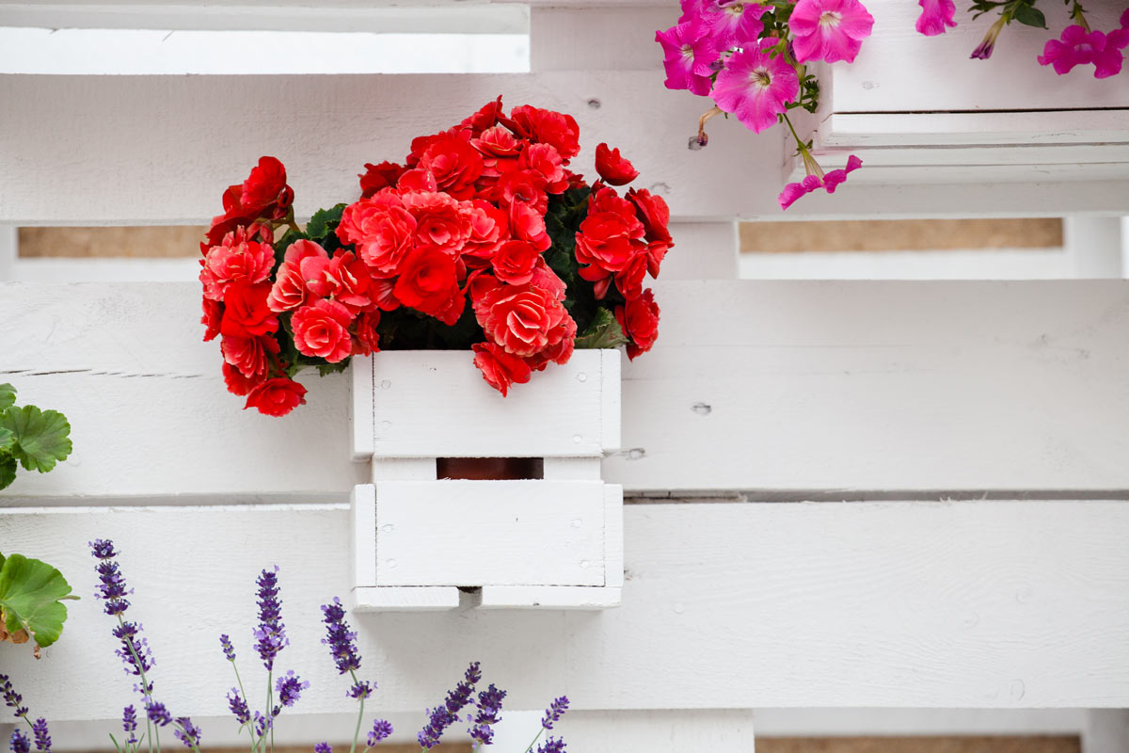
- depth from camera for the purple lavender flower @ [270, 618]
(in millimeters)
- ~886 millimeters.
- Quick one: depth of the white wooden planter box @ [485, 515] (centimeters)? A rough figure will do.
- ~93 centimeters.
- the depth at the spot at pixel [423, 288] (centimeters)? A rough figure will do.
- ~87 centimeters.
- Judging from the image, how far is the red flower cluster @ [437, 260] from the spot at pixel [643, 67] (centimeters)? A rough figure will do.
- ~29 centimeters.
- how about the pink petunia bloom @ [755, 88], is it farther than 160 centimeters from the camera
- No.
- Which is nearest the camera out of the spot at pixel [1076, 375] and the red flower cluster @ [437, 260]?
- The red flower cluster @ [437, 260].
